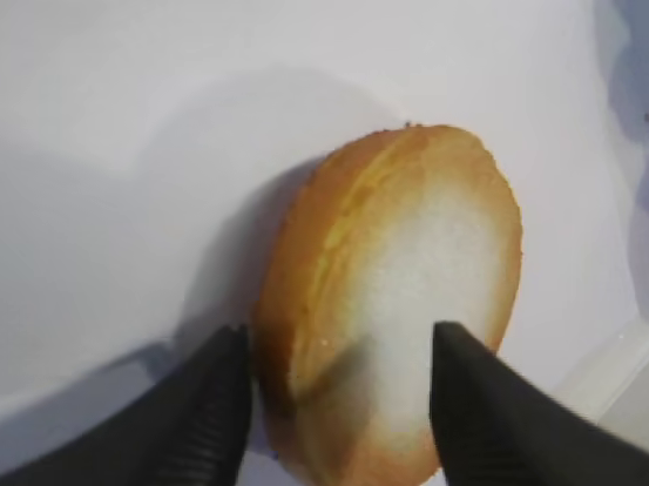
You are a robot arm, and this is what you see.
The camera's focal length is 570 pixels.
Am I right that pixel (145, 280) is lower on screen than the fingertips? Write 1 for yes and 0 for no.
0
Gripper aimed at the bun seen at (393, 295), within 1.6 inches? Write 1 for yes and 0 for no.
1
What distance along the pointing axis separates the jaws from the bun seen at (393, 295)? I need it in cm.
1.0
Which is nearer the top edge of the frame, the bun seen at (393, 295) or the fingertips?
the bun seen at (393, 295)
